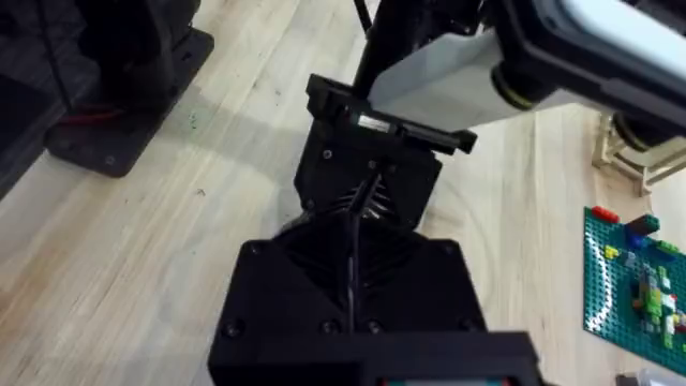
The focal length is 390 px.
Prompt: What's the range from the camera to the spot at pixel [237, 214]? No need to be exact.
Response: 37 centimetres

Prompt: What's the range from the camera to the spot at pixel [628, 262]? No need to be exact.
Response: 47 centimetres

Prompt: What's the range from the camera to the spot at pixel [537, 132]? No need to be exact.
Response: 55 centimetres

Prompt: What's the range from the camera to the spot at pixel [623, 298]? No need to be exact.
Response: 44 centimetres

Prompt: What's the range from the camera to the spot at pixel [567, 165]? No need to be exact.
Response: 53 centimetres

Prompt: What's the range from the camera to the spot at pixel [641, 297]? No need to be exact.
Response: 44 centimetres

